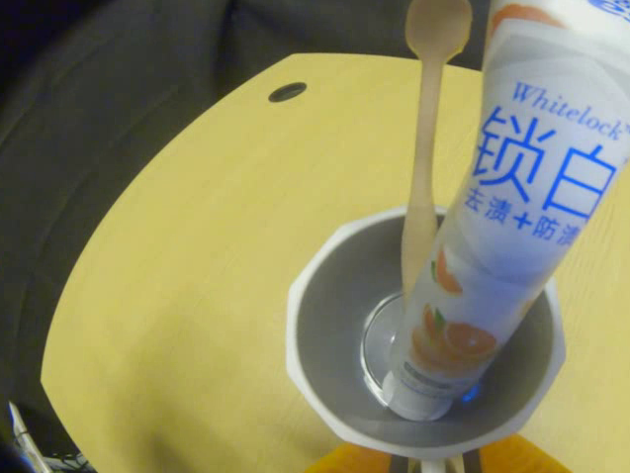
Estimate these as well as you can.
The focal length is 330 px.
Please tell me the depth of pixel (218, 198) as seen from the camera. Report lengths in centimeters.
32.9 cm
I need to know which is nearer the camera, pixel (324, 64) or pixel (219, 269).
pixel (219, 269)
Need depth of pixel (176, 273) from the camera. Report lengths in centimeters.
29.7 cm
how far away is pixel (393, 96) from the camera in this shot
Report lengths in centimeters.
33.6 cm
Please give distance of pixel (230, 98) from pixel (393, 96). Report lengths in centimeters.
27.4 cm
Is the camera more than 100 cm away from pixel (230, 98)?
no
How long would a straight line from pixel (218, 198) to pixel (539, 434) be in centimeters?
36.5 cm
